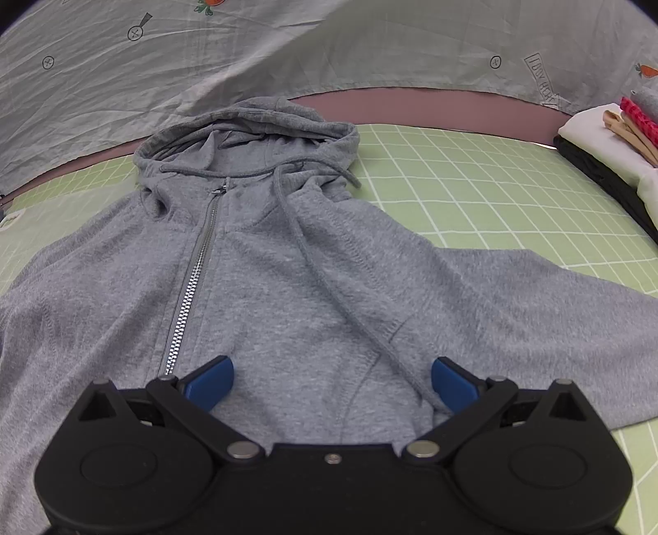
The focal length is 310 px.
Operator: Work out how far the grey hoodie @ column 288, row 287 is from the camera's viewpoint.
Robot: Roughly 18 cm.
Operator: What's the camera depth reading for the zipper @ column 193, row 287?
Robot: Roughly 18 cm.
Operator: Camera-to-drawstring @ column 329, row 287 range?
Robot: Roughly 16 cm.
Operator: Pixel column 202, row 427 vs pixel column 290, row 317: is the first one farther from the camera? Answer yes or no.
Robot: No.
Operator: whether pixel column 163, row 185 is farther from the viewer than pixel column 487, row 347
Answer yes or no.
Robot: Yes.
